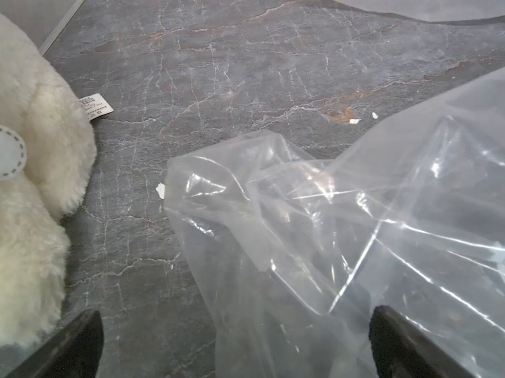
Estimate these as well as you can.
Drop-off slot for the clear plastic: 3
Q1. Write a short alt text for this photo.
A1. Clear crumpled plastic beside a fluffy cream item on a grey veined surface.

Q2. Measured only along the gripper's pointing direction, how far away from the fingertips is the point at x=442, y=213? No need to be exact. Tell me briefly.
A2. Around 56 mm to go.

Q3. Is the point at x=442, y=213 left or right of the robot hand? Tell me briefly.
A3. The point at x=442, y=213? right.

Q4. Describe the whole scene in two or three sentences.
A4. A crumpled sheet or bag of clear plastic lies on a grey, marble-patterned surface with a few tiny pale scraps on it. Part of a fluffy cream-coloured item, possibly a soft toy, shows at the left with a small white tag. Dark gripper tips show at the bottom edge.

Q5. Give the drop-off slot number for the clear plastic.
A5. The clear plastic should go in slot 3.

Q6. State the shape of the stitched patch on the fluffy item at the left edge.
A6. The visible part of the patch looks rounded.

